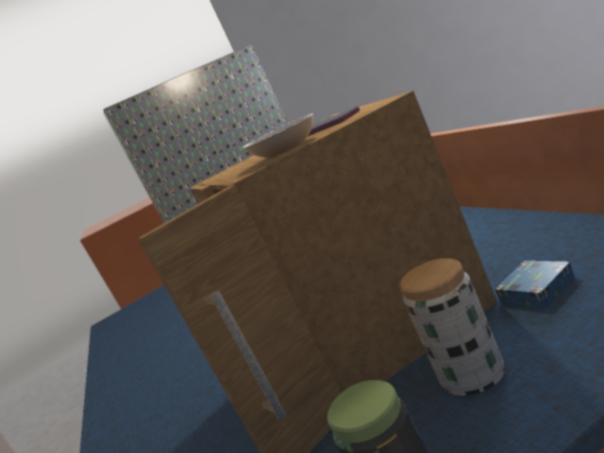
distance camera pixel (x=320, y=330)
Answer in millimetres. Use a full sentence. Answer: Along the camera's viewing axis, pixel (x=320, y=330) is 678 mm out.
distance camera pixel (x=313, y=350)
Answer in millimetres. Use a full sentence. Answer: Along the camera's viewing axis, pixel (x=313, y=350) is 663 mm out.
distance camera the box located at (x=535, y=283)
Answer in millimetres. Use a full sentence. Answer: Along the camera's viewing axis, the box located at (x=535, y=283) is 727 mm out.
